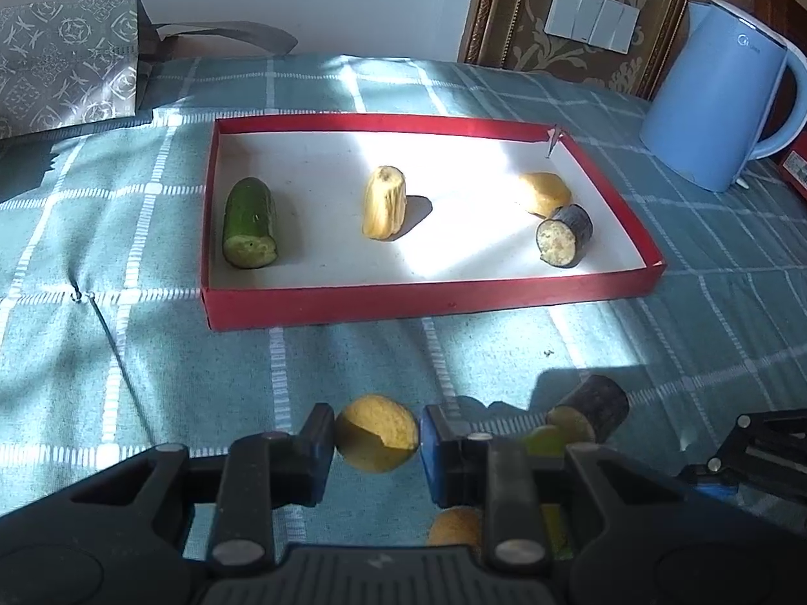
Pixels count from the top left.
(1) After img = np.fliplr(img), which side of the blue kettle is the small round yellow fruit at (x=375, y=431) on, left or right?
Solution: right
(2) Is this statement false or true: the small round yellow fruit at (x=375, y=431) is not to the left of the blue kettle?
Solution: false
(3) If the screen darkens row by row starting at the bottom, which of the blue kettle or the small round yellow fruit at (x=375, y=431) goes dark first?
Solution: the small round yellow fruit
(4) If you crop this photo a little at a time from the top edge, which of the blue kettle or the small round yellow fruit at (x=375, y=431) gets cut off first?
Solution: the blue kettle
